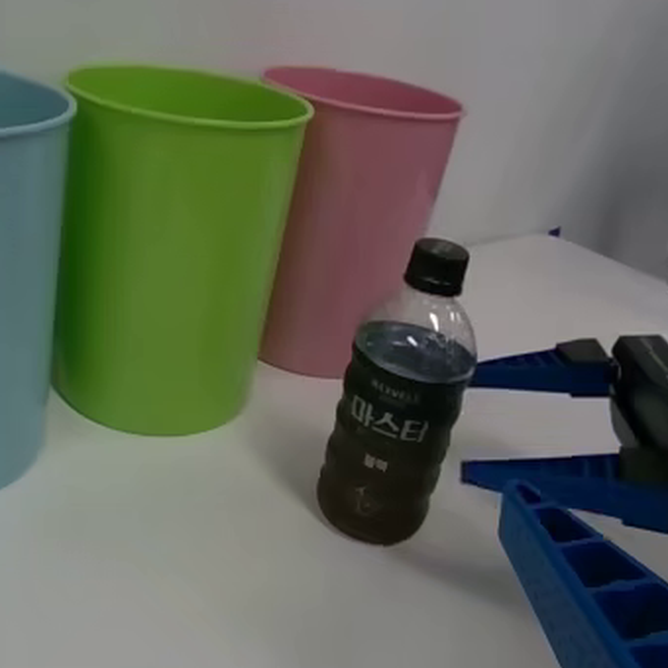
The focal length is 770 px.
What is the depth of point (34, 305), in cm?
41.6
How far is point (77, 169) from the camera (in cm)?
46.5
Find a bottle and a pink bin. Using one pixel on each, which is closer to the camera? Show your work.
Bottle: at (403, 388), depth ≈ 39.8 cm
Pink bin: at (372, 167), depth ≈ 54.6 cm
Compare the depths: 39.8 < 54.6
Answer: bottle
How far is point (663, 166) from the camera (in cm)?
114.1
